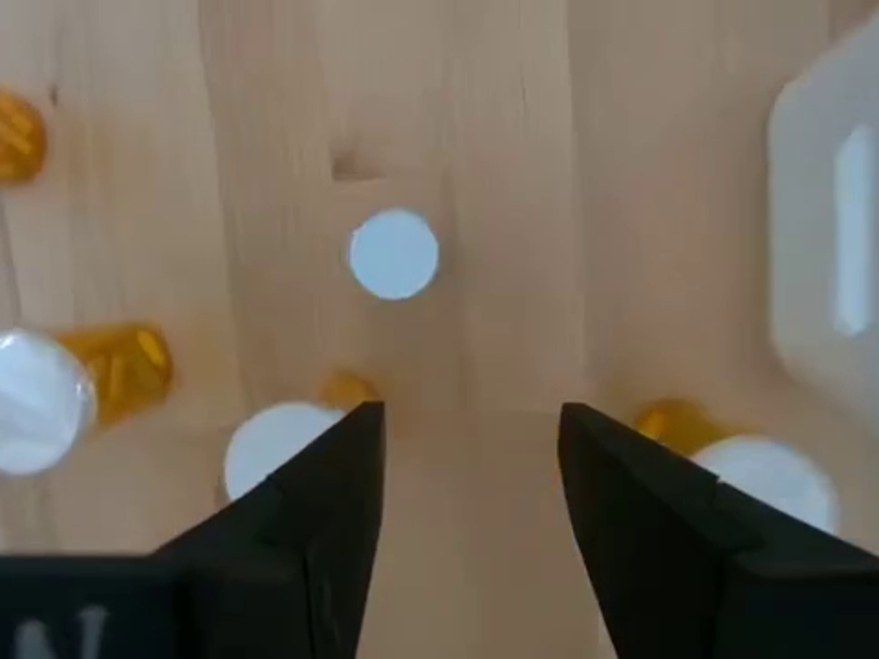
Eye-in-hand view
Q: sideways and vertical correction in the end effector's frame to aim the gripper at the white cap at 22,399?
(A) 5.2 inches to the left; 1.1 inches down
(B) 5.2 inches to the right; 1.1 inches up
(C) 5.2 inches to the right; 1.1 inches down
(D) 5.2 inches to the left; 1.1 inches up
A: A
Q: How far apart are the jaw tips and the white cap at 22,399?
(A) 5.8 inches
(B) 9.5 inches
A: A
